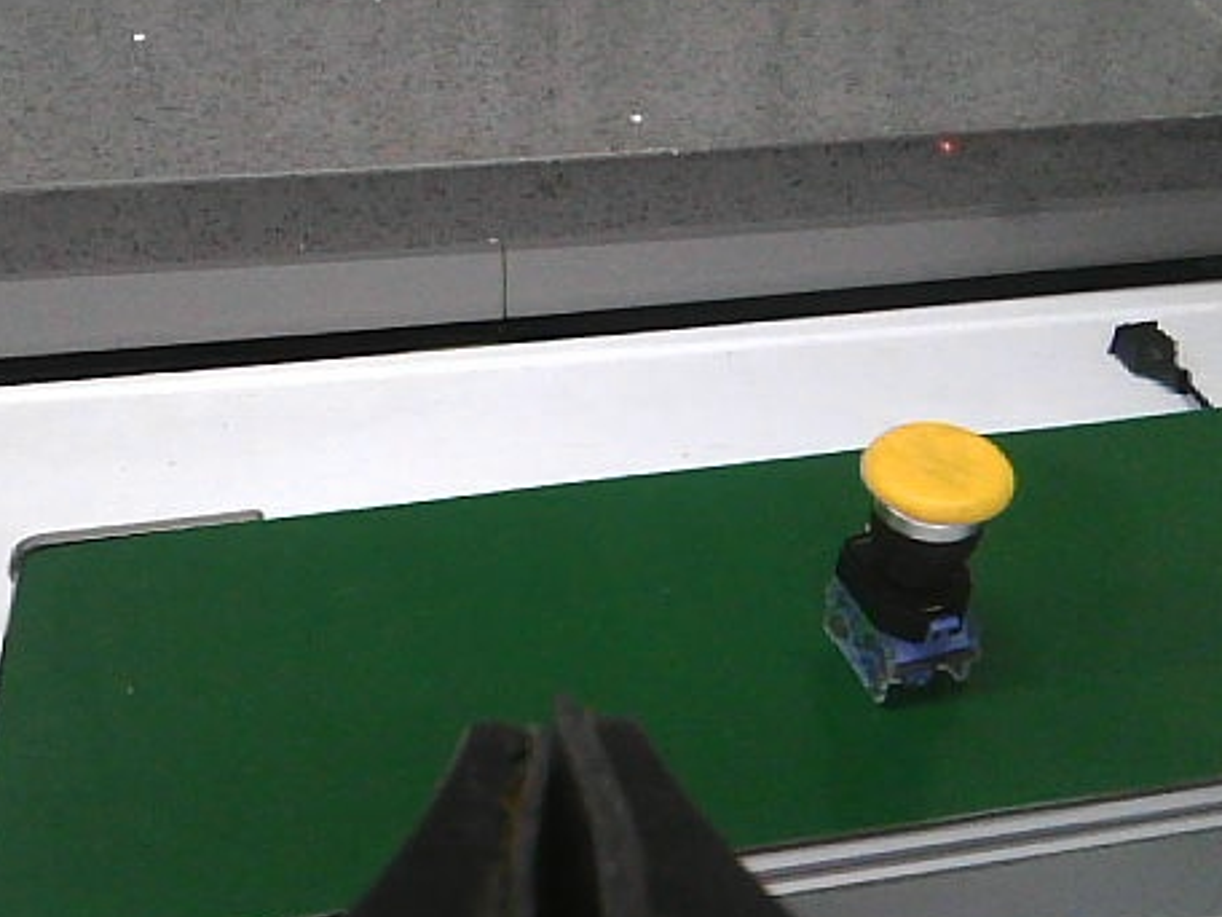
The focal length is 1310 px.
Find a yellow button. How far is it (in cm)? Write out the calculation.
Pixel: (936, 473)
Opposite edges: (864, 473), (1011, 473)
Apparent size = 1011 − 864 = 147 px
Actual size ≈ 3.7 cm
Distance from the camera = focal length × actual size ÷ apparent size = 1310 × 3.7 ÷ 147 = 33.0 cm
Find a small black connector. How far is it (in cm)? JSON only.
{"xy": [1145, 349], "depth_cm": 59.9}
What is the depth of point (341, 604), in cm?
40.3
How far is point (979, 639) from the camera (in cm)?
36.5
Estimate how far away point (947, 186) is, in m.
0.60
